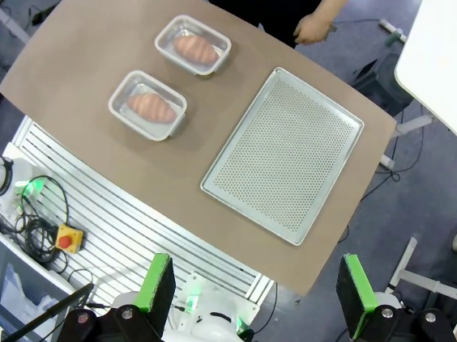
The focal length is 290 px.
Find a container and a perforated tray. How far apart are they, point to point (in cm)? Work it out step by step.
Container: at (137, 83), depth ≈ 73.1 cm
Perforated tray: at (277, 167), depth ≈ 77.8 cm
Difference in the image plane ≈ 44.5 cm
Depth difference = 77.8 − 73.1 = 4.7 cm
Straight-line distance = √(difference in the image plane² + depth difference²) = √(44.5² + 4.7²) = 44.7 cm
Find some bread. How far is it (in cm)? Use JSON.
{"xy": [194, 48], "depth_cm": 76.5}
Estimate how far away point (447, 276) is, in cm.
178.2
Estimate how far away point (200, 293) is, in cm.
84.7
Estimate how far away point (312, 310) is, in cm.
166.0
